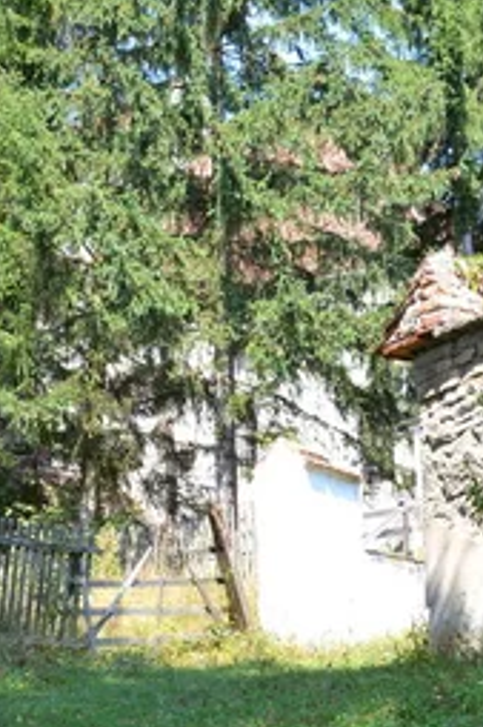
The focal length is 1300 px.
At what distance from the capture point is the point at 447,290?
34.4 feet

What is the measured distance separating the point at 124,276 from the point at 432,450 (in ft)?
28.8

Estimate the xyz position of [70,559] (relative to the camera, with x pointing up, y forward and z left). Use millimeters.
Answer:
(-2145, 14356, 1894)

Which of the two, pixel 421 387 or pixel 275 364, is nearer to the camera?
pixel 421 387

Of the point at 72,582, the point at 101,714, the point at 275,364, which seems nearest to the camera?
the point at 101,714

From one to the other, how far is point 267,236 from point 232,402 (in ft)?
8.51

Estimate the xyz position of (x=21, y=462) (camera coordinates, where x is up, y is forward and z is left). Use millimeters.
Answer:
(-1437, 18936, 3225)

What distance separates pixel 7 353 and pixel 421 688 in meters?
11.1

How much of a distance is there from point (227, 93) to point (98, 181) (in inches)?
106

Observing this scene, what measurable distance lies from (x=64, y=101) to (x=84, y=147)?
80 cm

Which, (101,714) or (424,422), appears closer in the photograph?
(101,714)

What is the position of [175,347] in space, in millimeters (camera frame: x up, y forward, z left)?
(242, 19253, 981)

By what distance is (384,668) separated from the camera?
401 inches

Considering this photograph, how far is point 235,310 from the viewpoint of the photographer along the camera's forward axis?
19.3 metres

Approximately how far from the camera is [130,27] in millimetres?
19424

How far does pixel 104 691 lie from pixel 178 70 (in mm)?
11909

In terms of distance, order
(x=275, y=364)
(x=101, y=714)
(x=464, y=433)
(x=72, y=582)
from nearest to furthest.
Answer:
(x=101, y=714) < (x=464, y=433) < (x=72, y=582) < (x=275, y=364)

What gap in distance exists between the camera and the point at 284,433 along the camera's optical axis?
62.0 ft

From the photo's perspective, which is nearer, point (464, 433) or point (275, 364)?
point (464, 433)

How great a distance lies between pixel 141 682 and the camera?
1084cm

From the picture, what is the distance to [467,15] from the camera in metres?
20.8

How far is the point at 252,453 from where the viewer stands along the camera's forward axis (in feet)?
65.0

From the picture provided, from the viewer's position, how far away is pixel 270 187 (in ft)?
64.7
